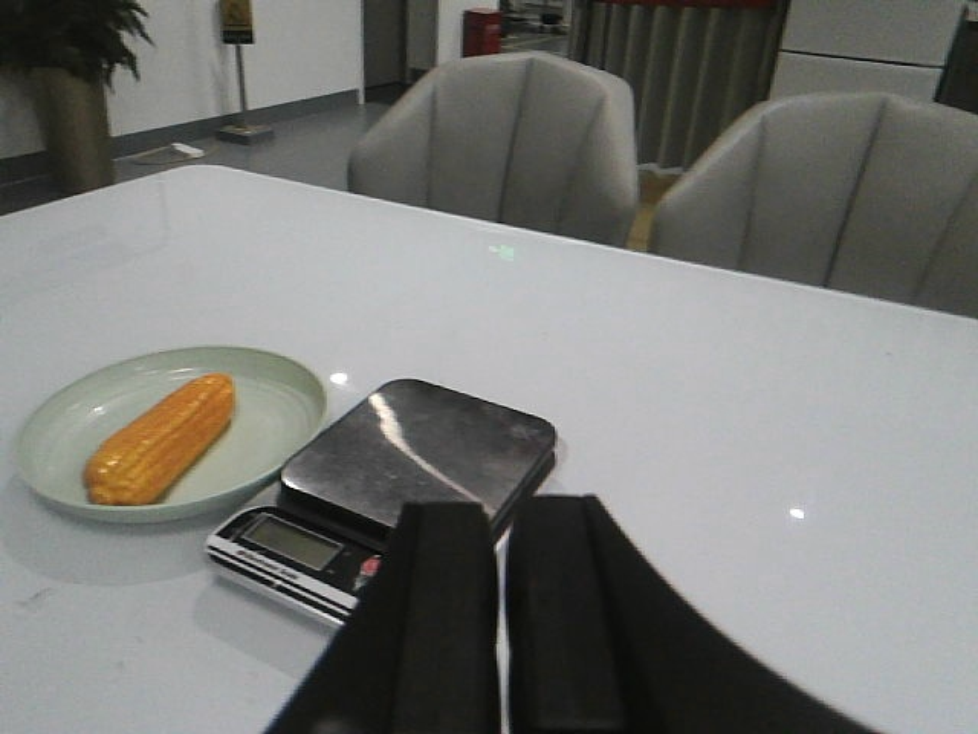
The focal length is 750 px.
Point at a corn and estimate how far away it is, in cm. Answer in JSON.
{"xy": [144, 457], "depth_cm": 45.4}
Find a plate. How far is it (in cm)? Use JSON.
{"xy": [280, 405], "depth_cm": 56.5}
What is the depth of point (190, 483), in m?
0.48
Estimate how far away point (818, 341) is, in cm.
71.6
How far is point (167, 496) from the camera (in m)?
0.47
